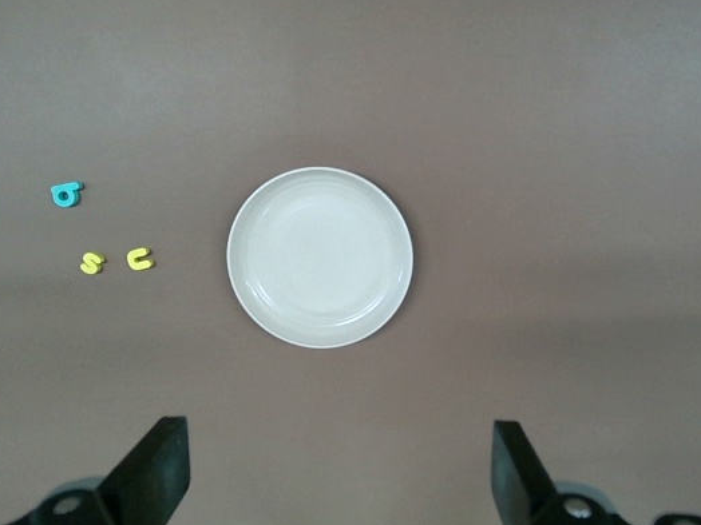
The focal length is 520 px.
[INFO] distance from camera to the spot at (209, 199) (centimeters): 57.7
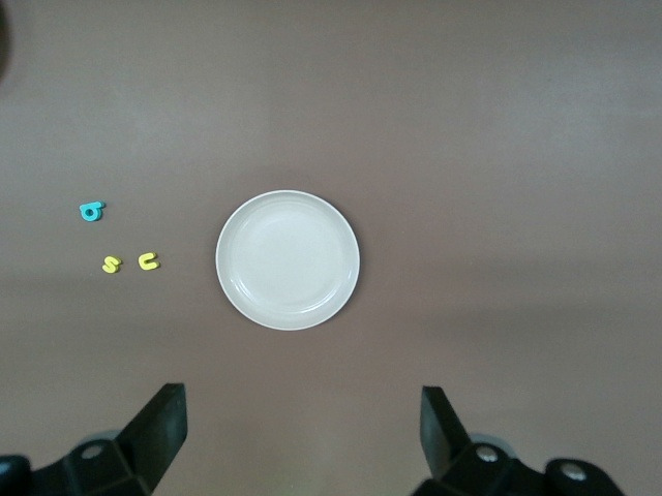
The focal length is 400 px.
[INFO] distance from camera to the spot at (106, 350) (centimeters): 60.9
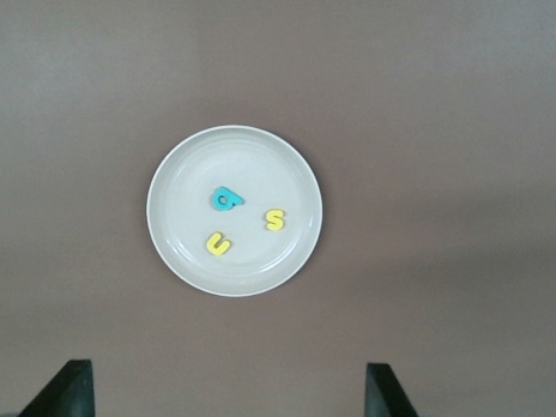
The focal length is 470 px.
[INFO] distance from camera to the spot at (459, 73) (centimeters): 52.2
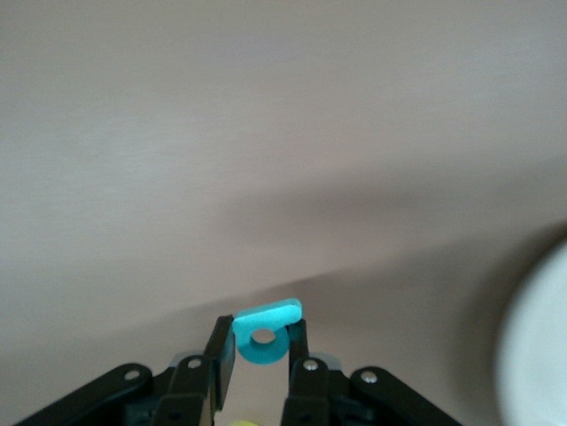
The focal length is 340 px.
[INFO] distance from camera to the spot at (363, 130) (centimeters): 20.7
